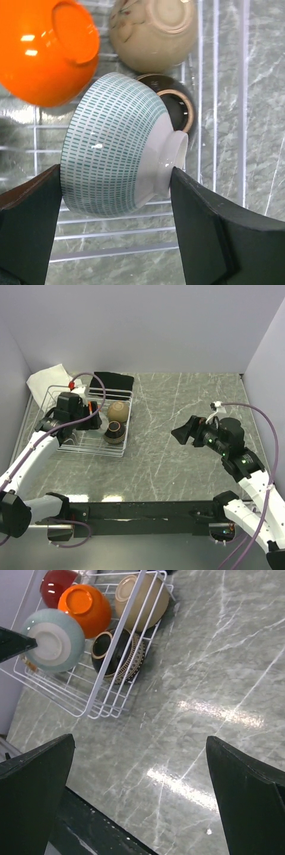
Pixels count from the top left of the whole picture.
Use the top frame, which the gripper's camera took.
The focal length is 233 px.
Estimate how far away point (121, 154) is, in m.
0.132
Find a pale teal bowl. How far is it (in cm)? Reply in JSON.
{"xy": [107, 142], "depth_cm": 13.0}
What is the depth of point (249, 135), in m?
0.365
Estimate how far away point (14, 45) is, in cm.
18.5
